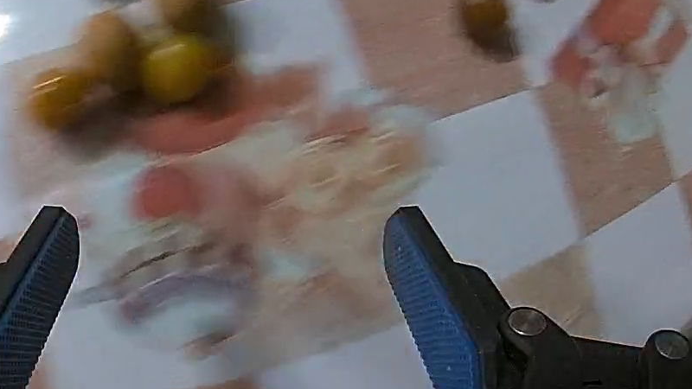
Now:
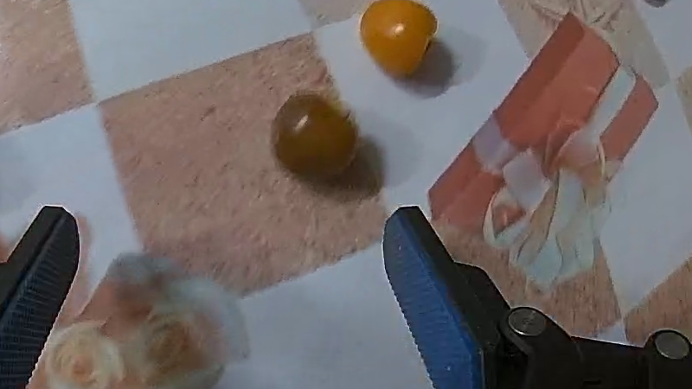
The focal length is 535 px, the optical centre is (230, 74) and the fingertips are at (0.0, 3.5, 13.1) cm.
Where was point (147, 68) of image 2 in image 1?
out of view
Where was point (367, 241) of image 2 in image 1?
[516, 89]
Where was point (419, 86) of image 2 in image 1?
out of view
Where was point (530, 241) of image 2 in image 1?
[612, 107]
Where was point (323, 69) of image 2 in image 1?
out of view
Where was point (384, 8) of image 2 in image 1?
out of view
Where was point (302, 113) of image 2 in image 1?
out of view
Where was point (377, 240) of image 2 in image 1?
[523, 89]
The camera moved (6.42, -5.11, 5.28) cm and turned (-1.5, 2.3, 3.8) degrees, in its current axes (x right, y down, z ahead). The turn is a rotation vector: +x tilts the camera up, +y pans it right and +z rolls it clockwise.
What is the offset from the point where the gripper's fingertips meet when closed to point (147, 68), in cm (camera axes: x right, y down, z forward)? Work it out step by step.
Match in image 1: out of view, so can't triangulate
Depth by eye ≈ 15.2 cm
Right of the camera = (x − centre x) × depth ÷ focal length = (147 − 230) × 15.2 ÷ 535 = -2.4 cm
Down from the camera = (y − centre y) × depth ÷ focal length = (68 − 74) × 15.2 ÷ 535 = -0.2 cm
From the fingertips = (right, down, depth) − fingertips = (-2.4, -0.2, 15.2) − (0.0, 3.5, 13.1) = (-2.4, -3.7, 2.1) cm
Between the fingers? no
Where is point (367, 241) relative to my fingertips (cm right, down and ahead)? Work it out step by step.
Match in image 1: (516, 89)
Lens distortion: noticeable, but triangulation still works here
With the camera's turn undone = (516, 89) rotated by (1.5, -2.3, -3.8) degrees = (489, 57)
Parallax in y = 57 − 241 = -184 px
Pixels from centre = 57 − 74 = -17 px
Depth = (focal length × move down − pixels from centre × move ahead) ÷ parallax = (535 × (-5.11) − (-17) × 5.28) ÷ (-184) = (-2733.85 − (-89.76)) ÷ (-184) = -2644.09 ÷ (-184) = 14.4 cm
Right of the camera ≈ 3.9 cm
Down from the camera ≈ 4.7 cm
From the fingertips = (right, down, depth) − fingertips = (3.9, 4.7, 14.4) − (0.0, 3.5, 13.1) = (3.9, 1.2, 1.3) cm
Between the fingers? maybe
